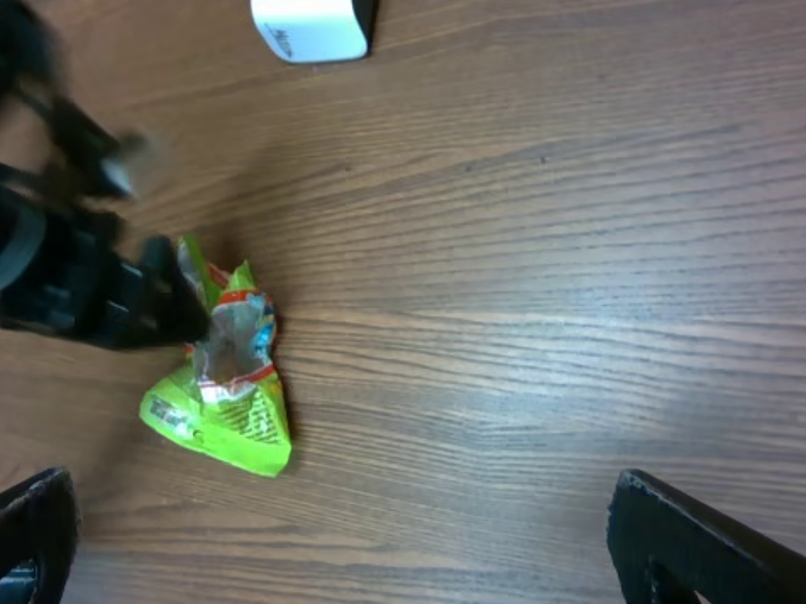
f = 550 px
the green snack bag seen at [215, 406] left-right offset relative to the gripper	left: 0.10 meters
